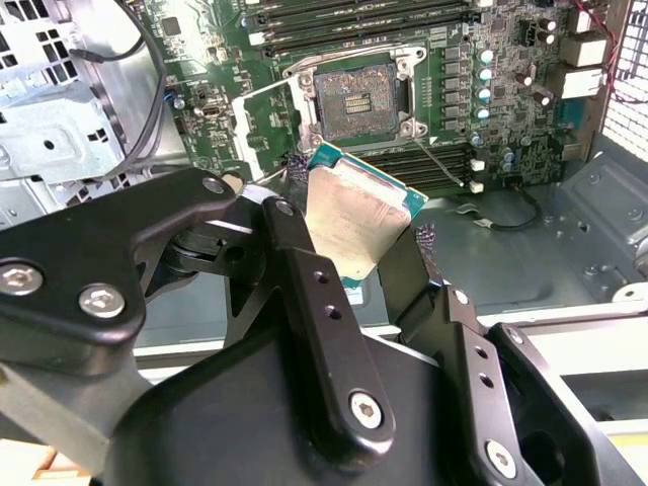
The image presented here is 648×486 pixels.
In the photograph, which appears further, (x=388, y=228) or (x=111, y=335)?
(x=388, y=228)

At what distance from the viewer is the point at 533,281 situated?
0.252 meters

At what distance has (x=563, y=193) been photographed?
0.938 ft

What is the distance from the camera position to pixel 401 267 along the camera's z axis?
13.8 cm

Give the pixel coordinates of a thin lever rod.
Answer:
(442, 165)

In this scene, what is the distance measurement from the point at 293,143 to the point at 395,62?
0.319 ft

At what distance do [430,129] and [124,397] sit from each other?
0.296 m

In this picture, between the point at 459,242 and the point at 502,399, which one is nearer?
the point at 502,399

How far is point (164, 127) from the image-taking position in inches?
13.02

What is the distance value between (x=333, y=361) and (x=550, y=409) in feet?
0.185

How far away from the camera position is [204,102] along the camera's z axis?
0.999 ft

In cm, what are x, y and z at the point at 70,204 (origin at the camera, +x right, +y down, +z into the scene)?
(-17.6, -2.6, 27.8)

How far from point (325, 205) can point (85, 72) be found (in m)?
0.270

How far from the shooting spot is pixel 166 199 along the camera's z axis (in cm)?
9.1

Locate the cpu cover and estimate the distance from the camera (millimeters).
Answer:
(265, 115), 310 millimeters

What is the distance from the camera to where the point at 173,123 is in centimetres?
32.8

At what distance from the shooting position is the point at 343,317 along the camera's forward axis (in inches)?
3.13

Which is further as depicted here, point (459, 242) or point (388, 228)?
point (459, 242)

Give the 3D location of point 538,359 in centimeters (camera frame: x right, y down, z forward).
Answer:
(5.5, 3.0, 10.1)
